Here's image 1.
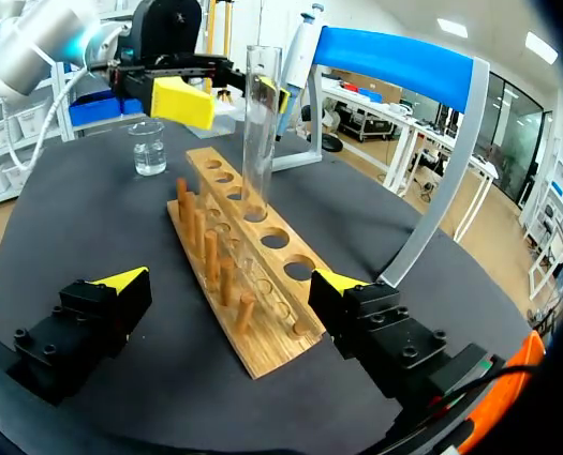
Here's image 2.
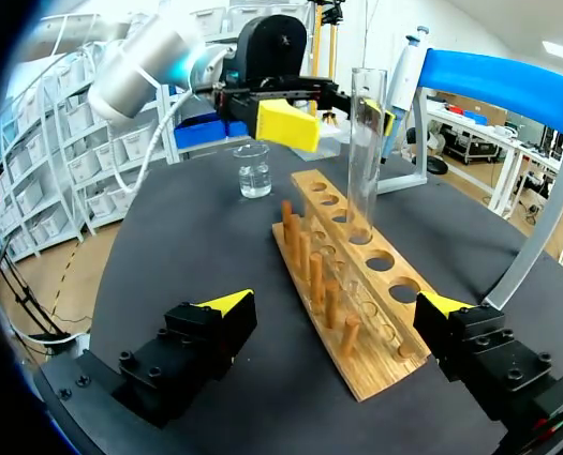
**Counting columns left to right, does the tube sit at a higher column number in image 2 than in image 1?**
yes

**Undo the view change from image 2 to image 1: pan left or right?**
left

